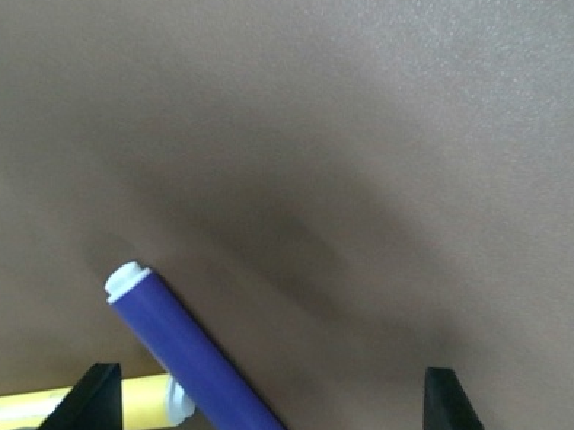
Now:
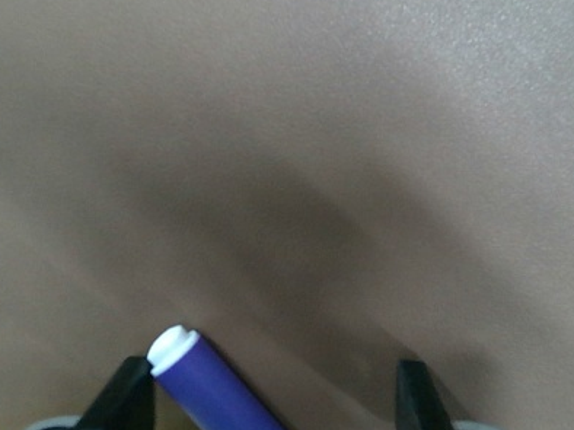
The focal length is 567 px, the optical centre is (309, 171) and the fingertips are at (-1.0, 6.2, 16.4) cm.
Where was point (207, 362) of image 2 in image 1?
[158, 293]
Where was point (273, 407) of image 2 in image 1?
[218, 340]
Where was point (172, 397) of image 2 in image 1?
[126, 324]
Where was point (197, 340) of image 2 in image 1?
[149, 274]
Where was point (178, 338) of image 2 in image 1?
[132, 272]
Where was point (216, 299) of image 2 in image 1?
[173, 244]
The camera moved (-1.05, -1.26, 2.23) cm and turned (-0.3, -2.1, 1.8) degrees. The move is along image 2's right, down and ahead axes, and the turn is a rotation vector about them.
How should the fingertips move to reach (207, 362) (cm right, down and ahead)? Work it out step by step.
In image 1: (158, 293)
Lens distortion: small
With the camera's turn undone = (158, 293) rotated by (0.3, 2.1, -1.8) degrees = (184, 293)
Disparity in y = 293 - 362 = -69 px
Pixels from centre = 293 - 171 = 122 px
Depth = (focal length × move down - pixels from centre × move ahead) / disparity = (567 × (-1.26) - 122 × 2.23) / (-69) = (-714.42 - 272.06) / (-69) = -986.48 / (-69) = 14.3 cm
Right of the camera = (x - centre x) × depth / focal length = (207 - 309) × 14.3 / 567 = -2.6 cm
Down from the camera = (y - centre y) × depth / focal length = (362 - 171) × 14.3 / 567 = 4.8 cm
From the fingertips = (right, down, depth) - fingertips = (-2.6, 4.8, 14.3) - (-1.0, 6.2, 16.4) = (-1.6, -1.4, -2.1) cm
Would closing now pinch that exact spot? maybe
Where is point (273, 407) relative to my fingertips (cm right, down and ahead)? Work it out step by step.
In image 1: (218, 340)
Lens distortion: small
With the camera's turn undone = (218, 340) rotated by (0.3, 2.1, -1.8) degrees = (245, 338)
Disparity in y = 338 - 407 = -69 px
Pixels from centre = 338 - 171 = 167 px
Depth = (focal length × move down - pixels from centre × move ahead) / disparity = (567 × (-1.26) - 167 × 2.23) / (-69) = (-714.42 - 372.41) / (-69) = -1086.83 / (-69) = 15.8 cm
Right of the camera = (x - centre x) × depth / focal length = (273 - 309) × 15.8 / 567 = -1.0 cm
Down from the camera = (y - centre y) × depth / focal length = (407 - 171) × 15.8 / 567 = 6.6 cm
From the fingertips = (right, down, depth) - fingertips = (-1.0, 6.6, 15.8) - (-1.0, 6.2, 16.4) = (0.0, 0.4, -0.6) cm
Would closing now pinch that exact spot? yes
